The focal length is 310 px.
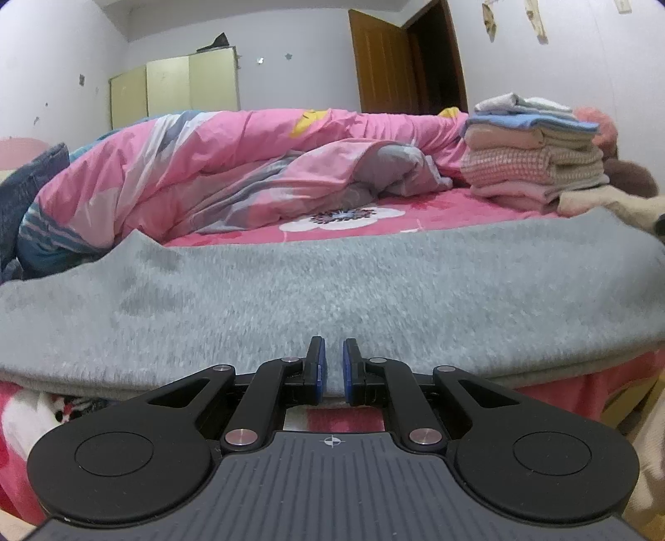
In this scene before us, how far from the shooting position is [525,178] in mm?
484

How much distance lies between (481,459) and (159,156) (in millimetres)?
645

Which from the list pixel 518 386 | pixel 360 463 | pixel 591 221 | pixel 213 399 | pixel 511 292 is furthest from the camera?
pixel 591 221

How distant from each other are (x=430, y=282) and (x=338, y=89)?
105.44 inches

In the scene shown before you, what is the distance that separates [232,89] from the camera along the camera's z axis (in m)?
1.908

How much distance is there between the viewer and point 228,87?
189.3 cm

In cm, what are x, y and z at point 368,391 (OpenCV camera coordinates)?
(1.1, 3.8, 9.4)

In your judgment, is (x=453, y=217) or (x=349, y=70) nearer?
(x=453, y=217)

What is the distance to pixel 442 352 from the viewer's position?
0.151 m

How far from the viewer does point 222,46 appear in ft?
5.732

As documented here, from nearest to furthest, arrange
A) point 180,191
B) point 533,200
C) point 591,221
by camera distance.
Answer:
point 591,221 → point 533,200 → point 180,191

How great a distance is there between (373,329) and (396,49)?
288.1 centimetres

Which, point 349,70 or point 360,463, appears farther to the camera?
point 349,70

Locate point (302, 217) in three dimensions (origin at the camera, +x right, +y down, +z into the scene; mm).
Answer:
(-65, -115, 629)

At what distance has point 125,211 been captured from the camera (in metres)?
0.492

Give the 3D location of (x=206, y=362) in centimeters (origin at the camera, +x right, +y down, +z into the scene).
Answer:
(-6.7, 4.7, 14.9)

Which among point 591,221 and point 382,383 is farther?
point 591,221

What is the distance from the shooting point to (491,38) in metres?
1.335

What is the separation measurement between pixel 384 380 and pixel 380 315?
8.7 centimetres

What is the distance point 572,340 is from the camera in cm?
14.5

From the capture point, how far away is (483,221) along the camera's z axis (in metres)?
0.436

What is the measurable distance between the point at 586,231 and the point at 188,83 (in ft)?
8.001

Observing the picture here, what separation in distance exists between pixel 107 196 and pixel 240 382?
0.576 meters
